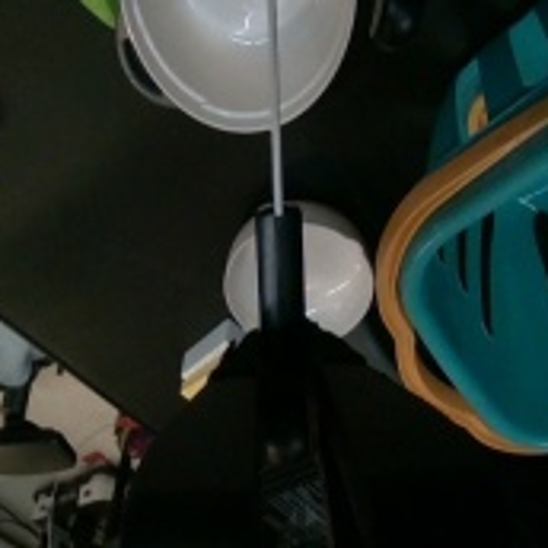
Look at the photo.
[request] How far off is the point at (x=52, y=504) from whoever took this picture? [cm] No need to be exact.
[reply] 227 centimeters
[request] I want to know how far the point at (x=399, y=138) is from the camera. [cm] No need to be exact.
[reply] 34 centimeters
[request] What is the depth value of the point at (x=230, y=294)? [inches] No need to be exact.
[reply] 16 inches
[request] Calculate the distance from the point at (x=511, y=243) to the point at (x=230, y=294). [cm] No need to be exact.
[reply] 21 centimeters
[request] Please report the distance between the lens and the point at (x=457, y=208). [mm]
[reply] 212 millimeters
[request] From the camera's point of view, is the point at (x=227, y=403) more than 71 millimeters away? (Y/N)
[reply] Y
